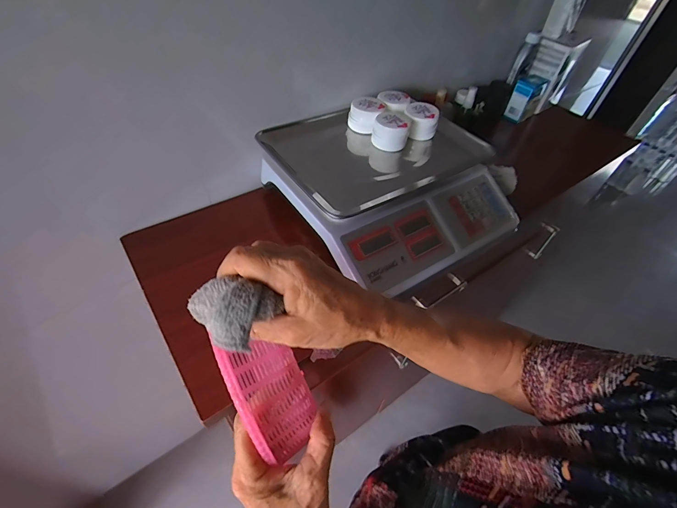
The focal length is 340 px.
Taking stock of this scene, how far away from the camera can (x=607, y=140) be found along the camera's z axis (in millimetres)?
882

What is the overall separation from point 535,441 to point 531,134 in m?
0.83

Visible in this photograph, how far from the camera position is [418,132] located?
571 millimetres

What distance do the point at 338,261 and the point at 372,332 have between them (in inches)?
8.30

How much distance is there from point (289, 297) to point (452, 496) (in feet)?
0.68

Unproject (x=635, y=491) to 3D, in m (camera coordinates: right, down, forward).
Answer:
(0.157, 0.125, 0.182)

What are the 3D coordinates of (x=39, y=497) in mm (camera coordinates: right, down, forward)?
(-729, 594, 840)

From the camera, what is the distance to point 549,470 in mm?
225

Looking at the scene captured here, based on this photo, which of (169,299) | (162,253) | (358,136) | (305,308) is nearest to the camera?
(305,308)

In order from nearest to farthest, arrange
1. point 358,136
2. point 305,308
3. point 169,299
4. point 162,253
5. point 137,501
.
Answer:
point 305,308 < point 169,299 < point 162,253 < point 358,136 < point 137,501

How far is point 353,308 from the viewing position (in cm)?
24.2

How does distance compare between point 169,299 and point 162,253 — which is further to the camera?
point 162,253

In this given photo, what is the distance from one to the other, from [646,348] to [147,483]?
2.65m

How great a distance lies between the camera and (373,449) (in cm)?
111.9

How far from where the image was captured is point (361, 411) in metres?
1.16

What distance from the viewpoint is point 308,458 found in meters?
0.26

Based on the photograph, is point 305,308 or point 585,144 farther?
point 585,144

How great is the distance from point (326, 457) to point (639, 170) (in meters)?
2.77

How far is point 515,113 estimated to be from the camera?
0.84 m

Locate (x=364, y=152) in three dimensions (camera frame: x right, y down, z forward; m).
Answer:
(0.046, -0.175, 0.595)

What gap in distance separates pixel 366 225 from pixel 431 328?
223 mm

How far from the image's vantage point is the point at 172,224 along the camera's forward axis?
0.55 metres

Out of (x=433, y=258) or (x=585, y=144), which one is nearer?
(x=433, y=258)
